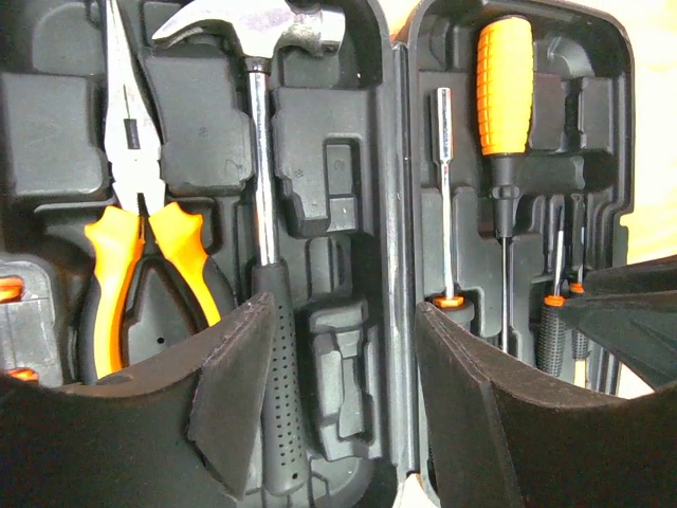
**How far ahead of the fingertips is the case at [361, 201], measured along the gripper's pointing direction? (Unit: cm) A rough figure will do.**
Something like 5 cm.

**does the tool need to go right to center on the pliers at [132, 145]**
No

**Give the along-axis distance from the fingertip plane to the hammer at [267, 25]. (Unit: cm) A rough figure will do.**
Looks like 9 cm.

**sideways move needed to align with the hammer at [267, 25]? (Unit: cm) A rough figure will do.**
About 3 cm to the left.

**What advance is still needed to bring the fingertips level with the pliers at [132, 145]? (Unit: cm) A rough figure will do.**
Around 4 cm forward.

